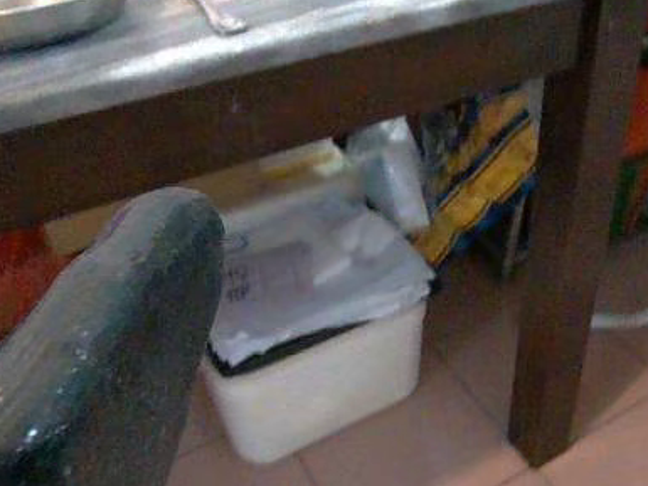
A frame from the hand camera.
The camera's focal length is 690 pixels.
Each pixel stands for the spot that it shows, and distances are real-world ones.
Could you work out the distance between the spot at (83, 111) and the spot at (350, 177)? 72.3 cm.
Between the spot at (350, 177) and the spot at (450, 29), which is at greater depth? The spot at (350, 177).
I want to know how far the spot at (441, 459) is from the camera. 99.3 cm.
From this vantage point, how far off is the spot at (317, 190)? 104.8 cm.
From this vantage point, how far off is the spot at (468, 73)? 52.1 cm.
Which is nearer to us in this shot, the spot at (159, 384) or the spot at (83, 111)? The spot at (159, 384).
